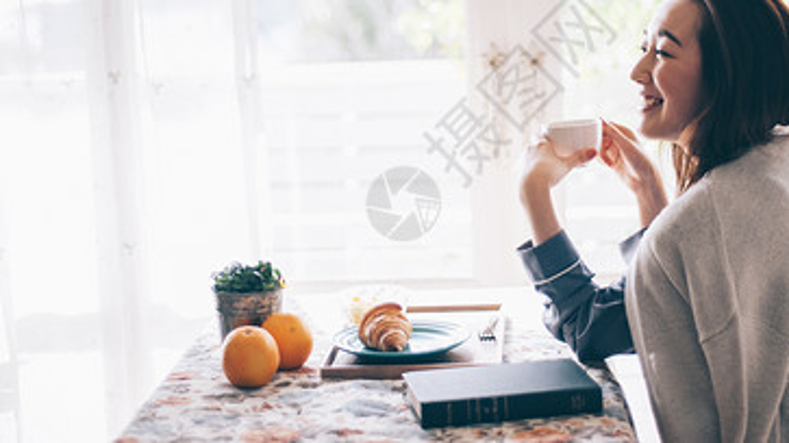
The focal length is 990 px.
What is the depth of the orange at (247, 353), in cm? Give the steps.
Endpoints: (250, 325), (250, 388)
Actual span ≈ 8.2 cm
Apparent span = 388 - 325 = 63 px
Distance from the camera = focal length × actual span / apparent span = 990 × 8.2 / 63 = 128.9 cm
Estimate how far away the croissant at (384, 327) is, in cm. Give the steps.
Endpoints: (357, 327), (412, 327)
Actual span ≈ 7.8 cm
Apparent span = 412 - 357 = 55 px
Distance from the camera = focal length × actual span / apparent span = 990 × 7.8 / 55 = 140.4 cm
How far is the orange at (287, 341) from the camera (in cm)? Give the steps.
Endpoints: (278, 312), (301, 368)
Actual span ≈ 8.4 cm
Apparent span = √((301 - 278)² + (368 - 312)²) = 61 px
Distance from the camera = focal length × actual span / apparent span = 990 × 8.4 / 61 = 136.3 cm
